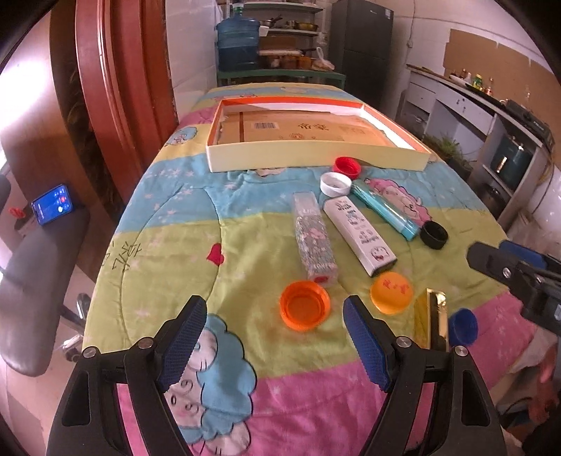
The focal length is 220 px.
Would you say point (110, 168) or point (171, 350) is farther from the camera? point (110, 168)
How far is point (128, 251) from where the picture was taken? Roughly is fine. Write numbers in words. fifteen centimetres
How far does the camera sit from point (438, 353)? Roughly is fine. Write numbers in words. six centimetres
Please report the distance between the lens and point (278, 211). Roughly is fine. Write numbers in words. nineteen centimetres
